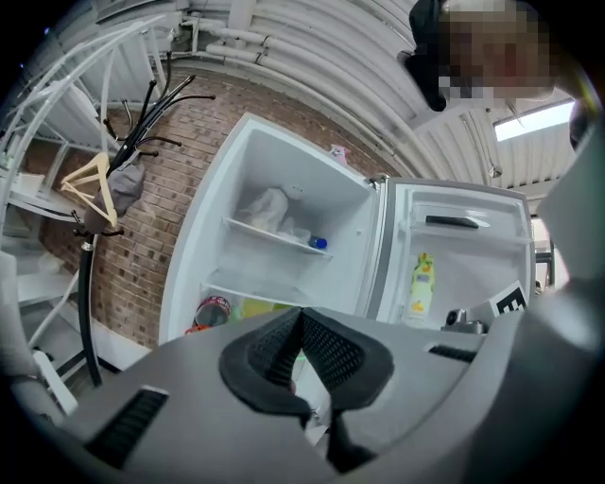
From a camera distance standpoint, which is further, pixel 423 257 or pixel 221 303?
pixel 221 303

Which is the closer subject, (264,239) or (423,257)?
(423,257)

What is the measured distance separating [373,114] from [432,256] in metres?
1.513

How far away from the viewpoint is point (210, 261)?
16.37 inches

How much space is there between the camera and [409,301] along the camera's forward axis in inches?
9.95

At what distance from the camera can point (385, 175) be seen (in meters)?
0.414

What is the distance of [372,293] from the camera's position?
1.119ft

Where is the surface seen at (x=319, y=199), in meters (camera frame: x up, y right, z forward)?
(0.171, 0.073, 0.582)

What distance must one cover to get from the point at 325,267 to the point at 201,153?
1016 millimetres

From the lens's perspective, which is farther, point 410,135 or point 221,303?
point 410,135

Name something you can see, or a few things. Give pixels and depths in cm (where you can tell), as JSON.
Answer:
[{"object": "white fridge", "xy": [283, 218], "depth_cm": 61.8}, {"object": "wooden hanger", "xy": [95, 184]}]

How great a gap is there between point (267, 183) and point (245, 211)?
0.528ft

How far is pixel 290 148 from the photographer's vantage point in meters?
0.363

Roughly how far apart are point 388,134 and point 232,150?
63.77 inches

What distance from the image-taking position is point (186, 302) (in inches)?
10.33

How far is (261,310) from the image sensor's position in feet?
1.519

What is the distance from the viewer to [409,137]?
1.046m

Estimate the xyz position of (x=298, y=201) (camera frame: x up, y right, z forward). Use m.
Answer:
(0.179, -0.020, 0.642)
